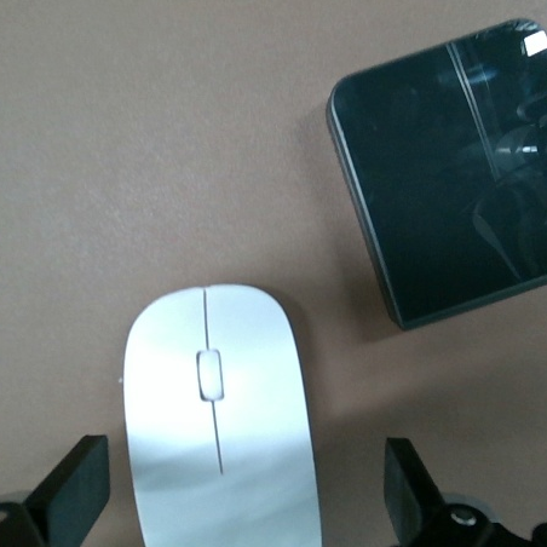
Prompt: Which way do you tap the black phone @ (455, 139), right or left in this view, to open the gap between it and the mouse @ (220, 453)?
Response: Right

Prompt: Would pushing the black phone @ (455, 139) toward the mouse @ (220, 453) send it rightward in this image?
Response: No

